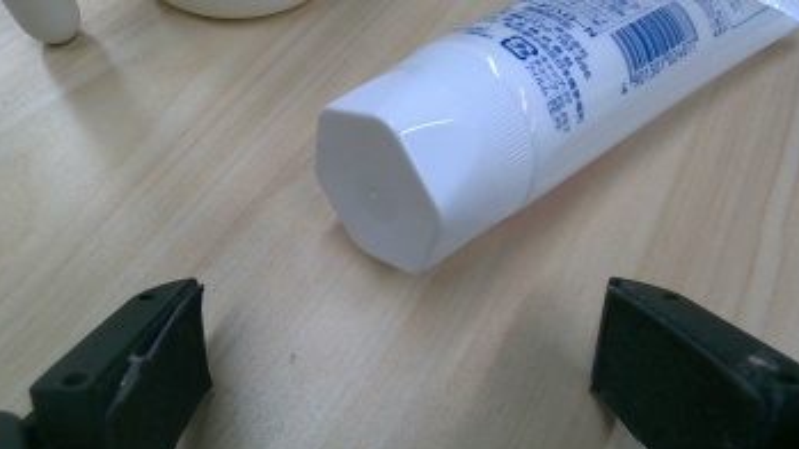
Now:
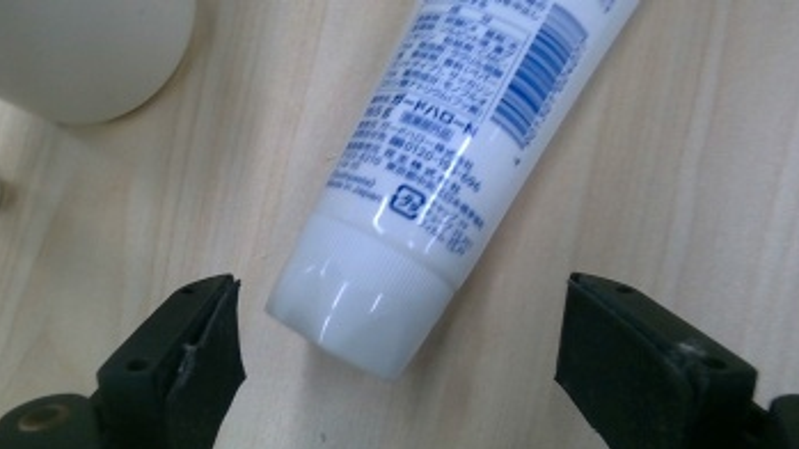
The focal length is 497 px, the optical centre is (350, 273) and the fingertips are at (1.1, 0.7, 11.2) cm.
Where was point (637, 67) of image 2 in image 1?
[723, 129]
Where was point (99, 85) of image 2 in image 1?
out of view
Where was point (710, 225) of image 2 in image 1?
out of view
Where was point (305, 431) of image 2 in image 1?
[272, 343]
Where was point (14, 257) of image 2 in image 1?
[42, 88]
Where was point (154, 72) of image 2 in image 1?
out of view
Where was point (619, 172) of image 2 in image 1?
[700, 199]
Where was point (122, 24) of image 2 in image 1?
out of view
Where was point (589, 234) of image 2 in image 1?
[664, 242]
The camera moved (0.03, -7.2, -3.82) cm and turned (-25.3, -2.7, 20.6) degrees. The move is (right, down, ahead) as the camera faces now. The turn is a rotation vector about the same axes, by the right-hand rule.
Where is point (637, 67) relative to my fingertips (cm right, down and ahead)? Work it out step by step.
Match in image 1: (723, 129)
Lens distortion: small
Corrected for the turn = (723, 129) rotated by (25.3, 2.7, -20.6) degrees = (757, -385)
Parallax in y = -385 - 67 = -452 px
Pixels from centre = -385 - 273 = -658 px
Depth = (focal length * move down - pixels from centre * move ahead) / parallax = (497 * (-7.2) - (-658) * (-3.82)) / (-452) = (-3578.4 - 2513.56) / (-452) = -6091.96 / (-452) = 13.5 cm
Right of the camera = (x - centre x) * depth / focal length = (637 - 350) * 13.5 / 497 = 7.8 cm
Down from the camera = (y - centre y) * depth / focal length = (67 - 273) * 13.5 / 497 = -5.6 cm
From the fingertips = (right, down, depth) - fingertips = (7.8, -5.6, 13.5) - (1.1, 0.7, 11.2) = (6.7, -6.3, 2.3) cm
Between the fingers? no
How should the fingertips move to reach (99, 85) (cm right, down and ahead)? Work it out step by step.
Match in image 1: out of view, so can't triangulate
Estimated depth ≈ 13.0 cm
Right of the camera = (x - centre x) * depth / focal length = (99 - 350) * 13.0 / 497 = -6.6 cm
Down from the camera = (y - centre y) * depth / focal length = (85 - 273) * 13.0 / 497 = -4.9 cm
From the fingertips = (right, down, depth) - fingertips = (-6.6, -4.9, 13.0) - (1.1, 0.7, 11.2) = (-7.7, -5.6, 1.8) cm
Between the fingers? no
